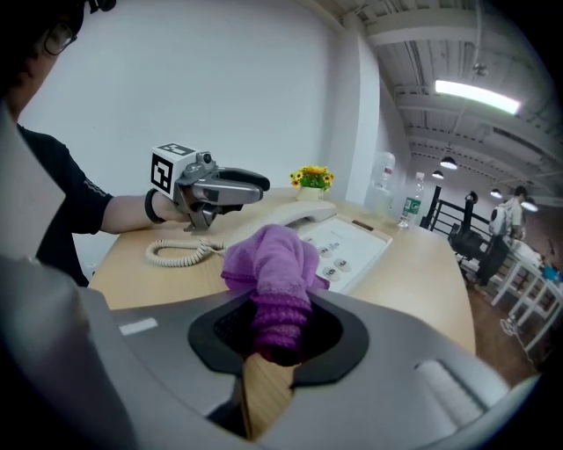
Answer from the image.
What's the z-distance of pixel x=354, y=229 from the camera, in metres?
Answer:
Approx. 0.197 m.
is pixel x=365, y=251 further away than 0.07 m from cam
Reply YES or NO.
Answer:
YES.
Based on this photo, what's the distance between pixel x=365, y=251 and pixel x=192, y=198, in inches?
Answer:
Approx. 10.5 in.
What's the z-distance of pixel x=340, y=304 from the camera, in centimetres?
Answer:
Approx. 7.0 cm.
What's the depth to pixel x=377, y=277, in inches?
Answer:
Approx. 7.5 in.
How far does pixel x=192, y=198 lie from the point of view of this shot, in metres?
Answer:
Approx. 0.186 m.
